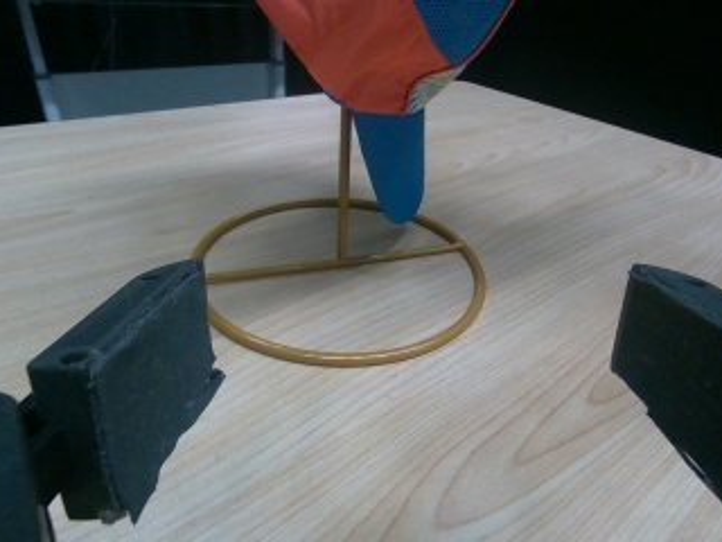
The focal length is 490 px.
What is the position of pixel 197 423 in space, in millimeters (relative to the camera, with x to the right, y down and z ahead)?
(-59, 55, 178)

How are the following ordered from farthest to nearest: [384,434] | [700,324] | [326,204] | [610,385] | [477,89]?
1. [477,89]
2. [326,204]
3. [610,385]
4. [384,434]
5. [700,324]

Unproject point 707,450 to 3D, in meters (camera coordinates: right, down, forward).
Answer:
(0.052, 0.027, 0.073)

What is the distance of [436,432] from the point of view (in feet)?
0.59

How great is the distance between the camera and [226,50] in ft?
6.15

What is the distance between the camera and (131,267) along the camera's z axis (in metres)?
0.26

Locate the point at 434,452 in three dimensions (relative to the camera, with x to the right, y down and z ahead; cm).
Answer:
(2.6, 6.5, 17.4)

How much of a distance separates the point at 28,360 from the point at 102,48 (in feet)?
5.75

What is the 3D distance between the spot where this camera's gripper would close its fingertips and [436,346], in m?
0.11

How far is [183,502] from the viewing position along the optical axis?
153 millimetres

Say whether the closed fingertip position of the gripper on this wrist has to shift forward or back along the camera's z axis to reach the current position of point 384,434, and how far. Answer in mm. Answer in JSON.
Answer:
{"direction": "forward", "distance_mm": 66}

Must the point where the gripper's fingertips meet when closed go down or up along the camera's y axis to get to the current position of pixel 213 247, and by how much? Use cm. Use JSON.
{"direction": "up", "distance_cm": 2.1}

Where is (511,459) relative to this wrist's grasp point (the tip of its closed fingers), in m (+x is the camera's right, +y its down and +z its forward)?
(0.042, 0.060, 0.060)

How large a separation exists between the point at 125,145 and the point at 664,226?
42.8 cm

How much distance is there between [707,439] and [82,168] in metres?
0.41

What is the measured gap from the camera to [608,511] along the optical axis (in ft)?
0.52

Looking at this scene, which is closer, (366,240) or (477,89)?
(366,240)

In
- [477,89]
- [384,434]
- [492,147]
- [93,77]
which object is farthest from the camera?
[93,77]

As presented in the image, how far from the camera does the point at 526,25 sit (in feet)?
4.74

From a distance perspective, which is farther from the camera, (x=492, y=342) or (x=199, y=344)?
(x=492, y=342)

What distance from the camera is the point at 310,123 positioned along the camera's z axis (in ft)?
1.65

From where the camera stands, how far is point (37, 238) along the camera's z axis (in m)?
0.28

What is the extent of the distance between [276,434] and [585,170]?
38.3 cm

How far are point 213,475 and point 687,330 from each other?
0.14 metres

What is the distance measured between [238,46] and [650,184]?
1.82m

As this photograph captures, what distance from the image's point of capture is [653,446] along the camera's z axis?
0.594 ft
